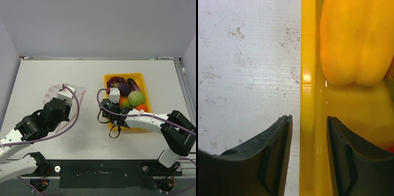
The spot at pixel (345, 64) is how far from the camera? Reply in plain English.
Its depth is about 13.7 centimetres.
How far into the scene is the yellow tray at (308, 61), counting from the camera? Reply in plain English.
It's roughly 14.1 centimetres from the lens.
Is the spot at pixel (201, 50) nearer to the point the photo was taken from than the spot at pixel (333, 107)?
no
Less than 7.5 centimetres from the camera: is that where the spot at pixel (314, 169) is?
no
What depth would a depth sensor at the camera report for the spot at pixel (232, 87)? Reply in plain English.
Roughly 21.7 centimetres from the viewpoint.
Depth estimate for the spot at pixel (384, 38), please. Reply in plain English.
It's about 12.9 centimetres away.
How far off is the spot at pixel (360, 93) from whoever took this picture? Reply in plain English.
Close to 19.0 centimetres.
